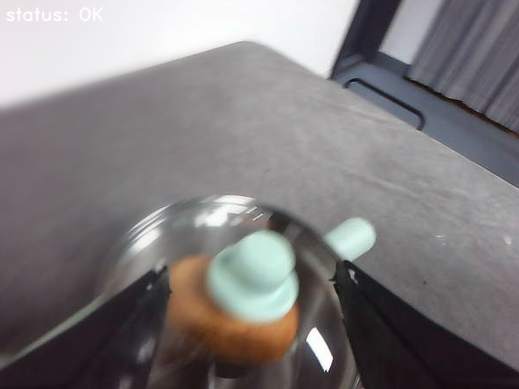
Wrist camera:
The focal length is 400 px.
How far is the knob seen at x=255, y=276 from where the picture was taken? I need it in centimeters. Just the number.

19.9

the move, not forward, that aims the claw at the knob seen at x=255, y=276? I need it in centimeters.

0.0 to the left, 4.4 down

